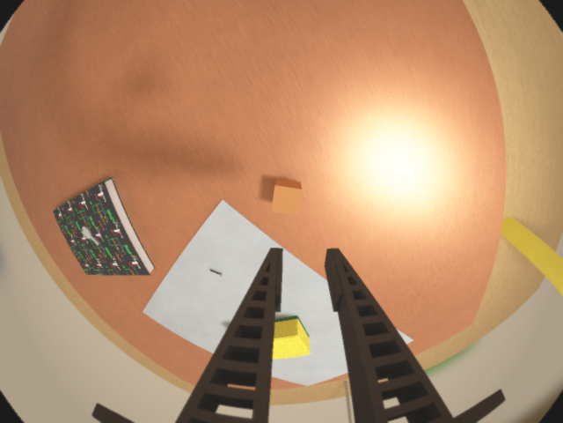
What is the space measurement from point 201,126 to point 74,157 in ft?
0.79

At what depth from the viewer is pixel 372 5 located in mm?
121

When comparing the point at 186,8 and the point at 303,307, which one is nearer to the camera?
the point at 186,8

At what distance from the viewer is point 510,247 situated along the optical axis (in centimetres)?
125.0

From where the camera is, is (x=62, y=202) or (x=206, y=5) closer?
(x=206, y=5)

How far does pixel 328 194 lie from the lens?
213 mm

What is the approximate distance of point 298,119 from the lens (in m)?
0.18

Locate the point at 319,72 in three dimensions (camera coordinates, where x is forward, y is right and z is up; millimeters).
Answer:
(161, 36, 129)

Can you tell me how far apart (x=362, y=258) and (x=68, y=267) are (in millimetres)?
667

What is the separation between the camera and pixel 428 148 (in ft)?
0.60

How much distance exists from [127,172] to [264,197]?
0.18 m

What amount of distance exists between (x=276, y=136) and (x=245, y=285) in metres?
0.20

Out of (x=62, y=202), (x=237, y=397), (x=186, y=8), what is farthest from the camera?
(x=62, y=202)

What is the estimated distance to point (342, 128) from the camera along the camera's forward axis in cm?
18.3

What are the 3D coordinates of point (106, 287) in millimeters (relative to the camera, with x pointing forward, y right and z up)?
(321, -390, -169)

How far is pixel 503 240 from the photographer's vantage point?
1.21 metres

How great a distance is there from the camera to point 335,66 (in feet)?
0.52
